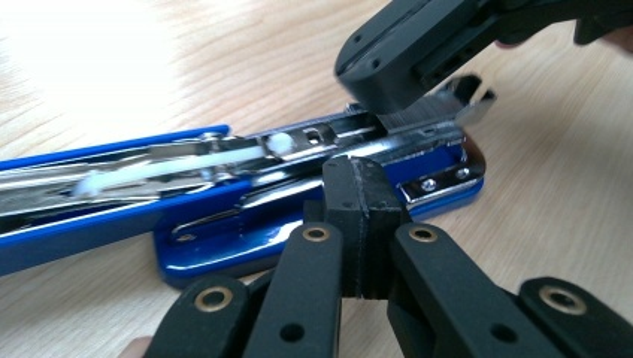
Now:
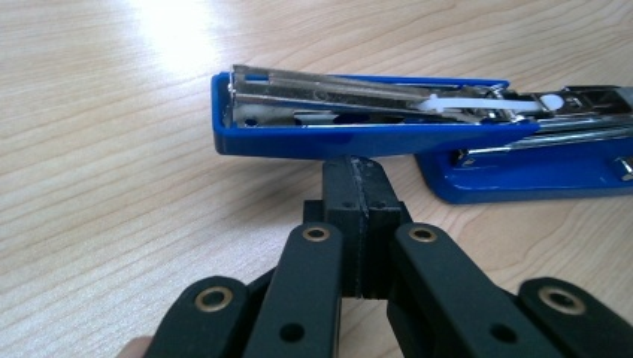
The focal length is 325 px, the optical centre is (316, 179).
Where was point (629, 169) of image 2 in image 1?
[407, 197]
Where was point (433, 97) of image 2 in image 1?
[93, 174]
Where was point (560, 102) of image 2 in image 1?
[289, 141]
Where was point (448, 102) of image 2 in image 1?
[115, 176]
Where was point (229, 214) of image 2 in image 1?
out of view
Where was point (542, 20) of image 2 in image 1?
[363, 22]
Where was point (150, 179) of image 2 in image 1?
out of view
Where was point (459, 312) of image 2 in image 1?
on the gripper
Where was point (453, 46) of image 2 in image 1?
[246, 71]
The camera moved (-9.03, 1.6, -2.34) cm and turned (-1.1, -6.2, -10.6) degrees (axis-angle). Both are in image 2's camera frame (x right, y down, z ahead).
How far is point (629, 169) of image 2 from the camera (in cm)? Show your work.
Same point in image 1: (407, 197)
Lens distortion: small
Without the rotation = (407, 197) rotated by (1.1, 6.2, 10.6) degrees = (441, 212)
Disparity in x = 441 - 629 = -188 px
Pixels from centre = 441 - 316 = 125 px
Depth = (focal length × move right - pixels from centre × move ahead) / disparity = (325 × (-9.03) - 125 × (-2.34)) / (-188) = (-2934.75 - (-292.5)) / (-188) = -2642.25 / (-188) = 14.1 cm
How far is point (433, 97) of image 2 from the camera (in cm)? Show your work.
Same point in image 1: (93, 174)
Lens distortion: small
Without the rotation = (93, 174) rotated by (1.1, 6.2, 10.6) degrees = (146, 133)
Disparity in x = 146 - 433 = -287 px
Pixels from centre = 146 - 316 = -170 px
Depth = (focal length × move right - pixels from centre × move ahead) / disparity = (325 × (-9.03) - (-170) × (-2.34)) / (-287) = (-2934.75 - 397.8) / (-287) = -3332.55 / (-287) = 11.6 cm
